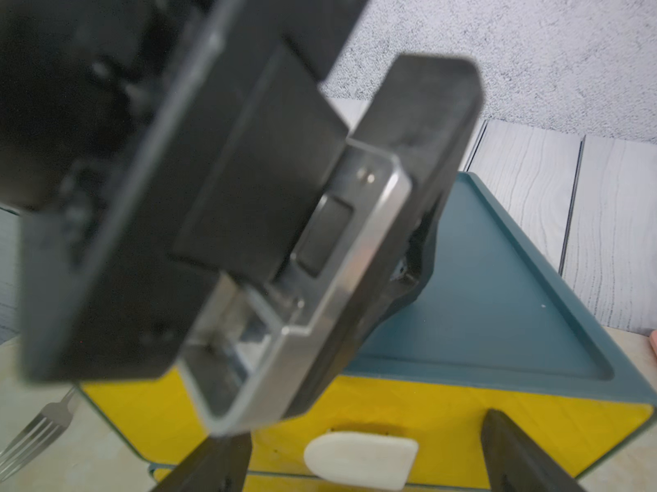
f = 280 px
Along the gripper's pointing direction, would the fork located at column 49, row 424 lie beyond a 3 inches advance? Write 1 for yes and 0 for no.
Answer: 1
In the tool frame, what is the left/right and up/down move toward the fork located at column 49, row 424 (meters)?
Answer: Left by 0.296 meters; down by 0.151 meters
